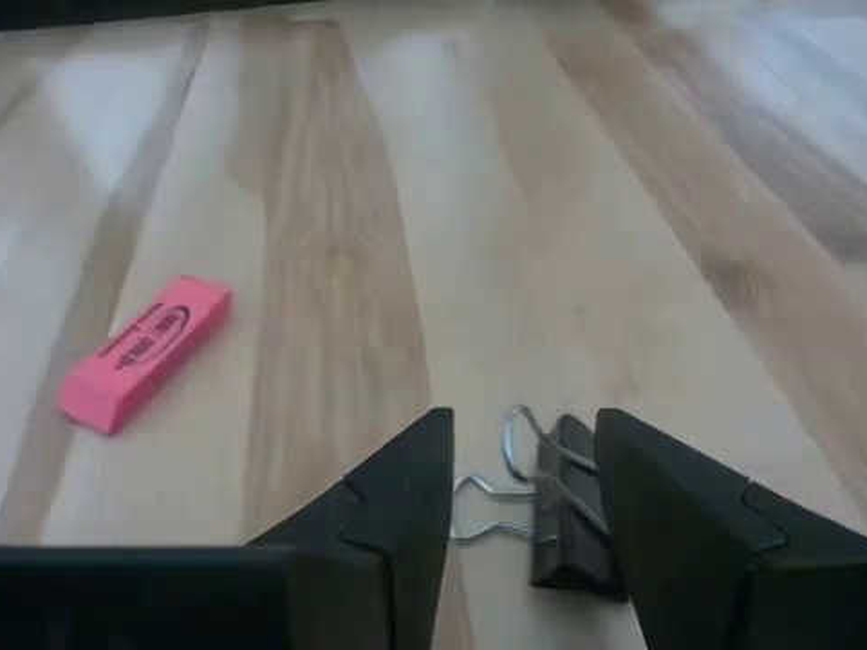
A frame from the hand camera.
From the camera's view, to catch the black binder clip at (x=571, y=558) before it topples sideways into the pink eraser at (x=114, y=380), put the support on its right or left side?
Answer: left
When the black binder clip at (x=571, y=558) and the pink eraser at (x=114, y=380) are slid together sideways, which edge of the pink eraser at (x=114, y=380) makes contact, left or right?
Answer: right
